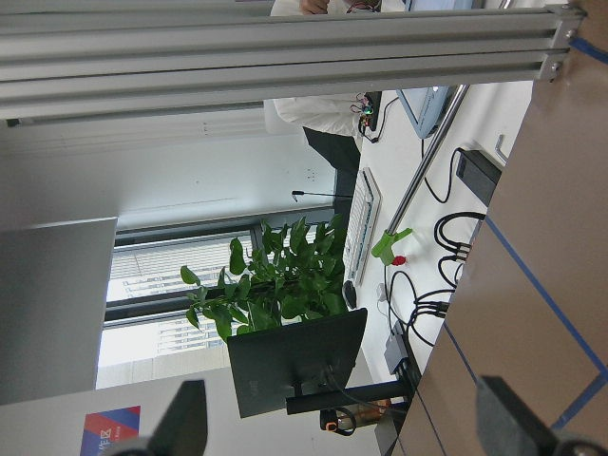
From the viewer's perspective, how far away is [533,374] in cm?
54.1

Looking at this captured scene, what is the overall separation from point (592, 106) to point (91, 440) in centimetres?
266.0

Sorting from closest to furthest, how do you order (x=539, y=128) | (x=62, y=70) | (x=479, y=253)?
(x=62, y=70)
(x=539, y=128)
(x=479, y=253)

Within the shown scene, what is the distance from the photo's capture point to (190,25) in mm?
342

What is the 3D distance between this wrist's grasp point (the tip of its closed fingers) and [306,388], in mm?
1087

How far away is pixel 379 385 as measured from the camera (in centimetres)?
113.8

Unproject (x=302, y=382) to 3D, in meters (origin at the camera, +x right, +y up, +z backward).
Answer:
(-0.009, -0.402, -1.150)

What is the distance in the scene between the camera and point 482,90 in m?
0.69

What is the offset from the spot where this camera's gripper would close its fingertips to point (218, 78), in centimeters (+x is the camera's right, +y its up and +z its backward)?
(-8.4, 18.1, -20.4)

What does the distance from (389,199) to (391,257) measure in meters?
0.17

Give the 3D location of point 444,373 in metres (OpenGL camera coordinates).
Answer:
(0.246, -0.260, -0.787)

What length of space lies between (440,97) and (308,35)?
0.47 metres

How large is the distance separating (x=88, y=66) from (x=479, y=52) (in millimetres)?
332

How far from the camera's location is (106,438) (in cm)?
232.2

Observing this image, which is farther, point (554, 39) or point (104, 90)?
point (554, 39)

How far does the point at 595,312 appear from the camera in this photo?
43.4cm

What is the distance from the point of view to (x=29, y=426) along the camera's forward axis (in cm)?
236.1

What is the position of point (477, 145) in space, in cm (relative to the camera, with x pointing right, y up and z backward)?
(28.1, 13.5, -72.4)

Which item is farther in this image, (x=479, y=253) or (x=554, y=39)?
(x=479, y=253)

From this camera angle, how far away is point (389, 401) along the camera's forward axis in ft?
3.94

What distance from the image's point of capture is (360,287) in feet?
4.96

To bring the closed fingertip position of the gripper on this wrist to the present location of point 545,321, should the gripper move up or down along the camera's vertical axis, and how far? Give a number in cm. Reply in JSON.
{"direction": "down", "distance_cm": 5.0}

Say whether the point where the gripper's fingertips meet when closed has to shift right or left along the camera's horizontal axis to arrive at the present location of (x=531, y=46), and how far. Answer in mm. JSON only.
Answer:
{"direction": "right", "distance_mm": 197}

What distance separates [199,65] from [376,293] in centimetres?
104.4

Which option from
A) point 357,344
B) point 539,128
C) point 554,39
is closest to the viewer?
point 554,39

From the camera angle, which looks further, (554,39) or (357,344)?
(357,344)

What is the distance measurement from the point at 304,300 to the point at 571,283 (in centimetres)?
258.9
